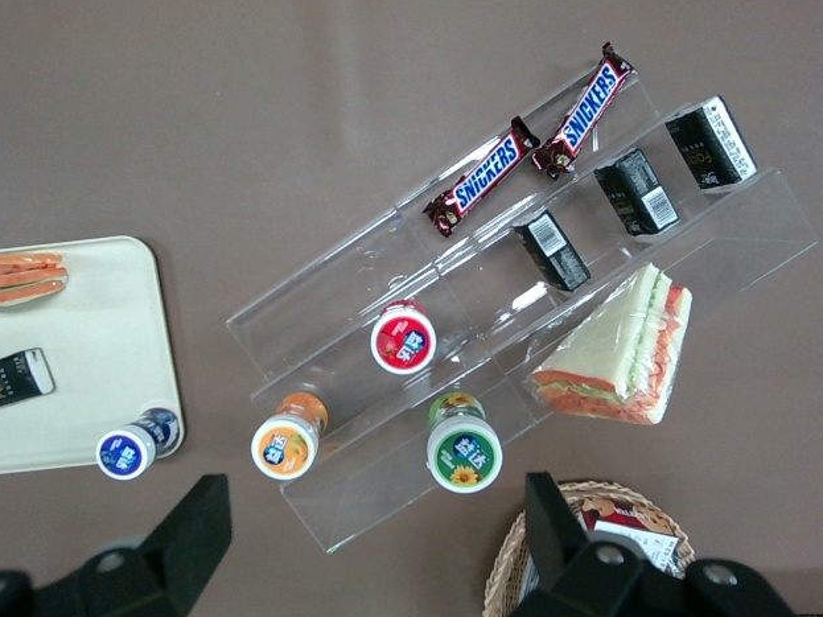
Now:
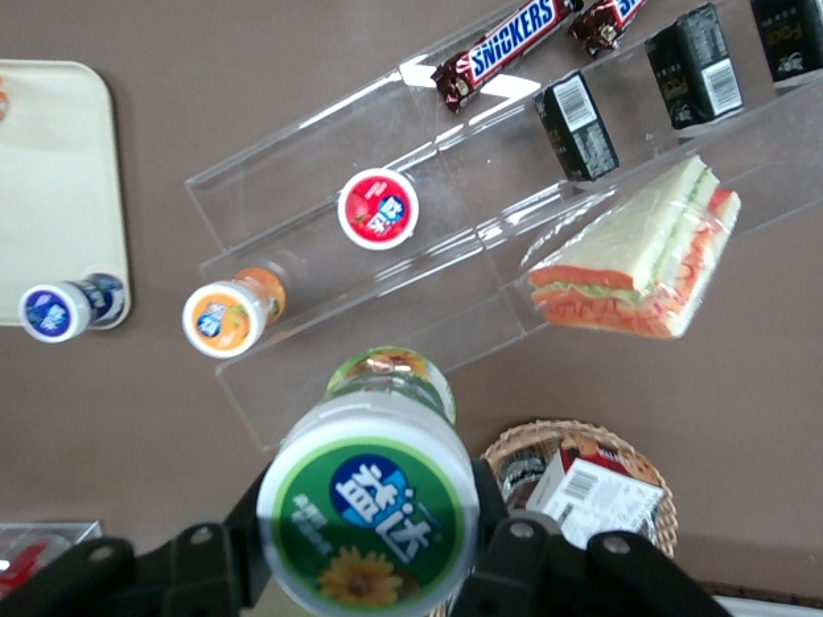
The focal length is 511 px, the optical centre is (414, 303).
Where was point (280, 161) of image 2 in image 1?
[304, 293]
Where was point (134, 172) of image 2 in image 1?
[178, 317]
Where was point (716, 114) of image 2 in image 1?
[659, 228]
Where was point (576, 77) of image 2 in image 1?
[545, 215]
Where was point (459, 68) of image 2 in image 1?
[446, 203]
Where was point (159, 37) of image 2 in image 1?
[191, 205]
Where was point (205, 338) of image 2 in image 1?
[271, 466]
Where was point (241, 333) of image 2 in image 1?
[301, 457]
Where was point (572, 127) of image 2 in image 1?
[548, 253]
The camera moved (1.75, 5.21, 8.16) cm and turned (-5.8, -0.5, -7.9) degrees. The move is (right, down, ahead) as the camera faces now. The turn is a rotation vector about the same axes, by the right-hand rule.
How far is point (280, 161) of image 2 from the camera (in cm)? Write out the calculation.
Same point in image 1: (304, 293)
Lens distortion: small
Without the rotation = (304, 293) rotated by (5.8, 0.5, 7.9) degrees = (314, 226)
Parallax in y = 226 - 161 = 65 px
Pixels from centre = 226 - 303 = -77 px
Depth = (focal length * move down - pixels from centre * move ahead) / parallax = (511 * 5.21 - (-77) * 8.16) / 65 = (2662.31 - (-628.32)) / 65 = 3290.63 / 65 = 50.6 cm
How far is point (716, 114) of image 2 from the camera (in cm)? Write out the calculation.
Same point in image 1: (659, 228)
Lens distortion: small
Without the rotation = (659, 228) rotated by (5.8, 0.5, 7.9) degrees = (680, 210)
Parallax in y = 210 - 114 = 96 px
Pixels from centre = 210 - 303 = -93 px
Depth = (focal length * move down - pixels from centre * move ahead) / parallax = (511 * 5.21 - (-93) * 8.16) / 96 = (2662.31 - (-758.88)) / 96 = 3421.19 / 96 = 35.6 cm
